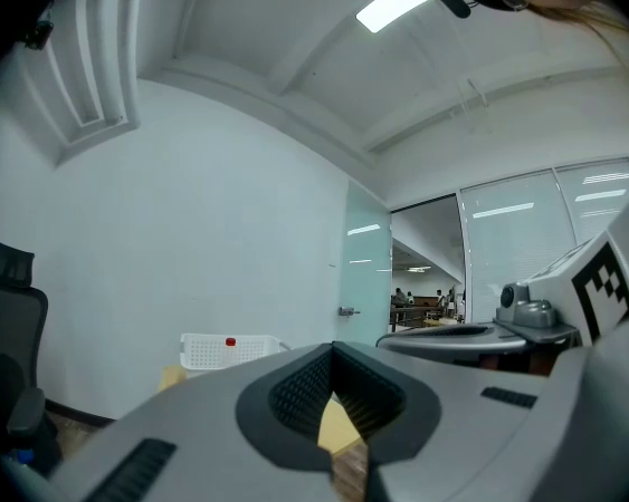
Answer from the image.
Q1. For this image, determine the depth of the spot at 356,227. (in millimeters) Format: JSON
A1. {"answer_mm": 1731}

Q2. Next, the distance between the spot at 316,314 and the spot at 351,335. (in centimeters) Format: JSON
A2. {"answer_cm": 46.3}

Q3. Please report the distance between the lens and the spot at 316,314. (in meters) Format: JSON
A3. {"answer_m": 1.379}

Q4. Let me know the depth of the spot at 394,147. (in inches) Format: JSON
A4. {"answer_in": 90.6}

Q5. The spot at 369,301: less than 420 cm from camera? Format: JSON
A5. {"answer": true}

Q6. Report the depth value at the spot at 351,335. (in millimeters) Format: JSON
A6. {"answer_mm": 1508}

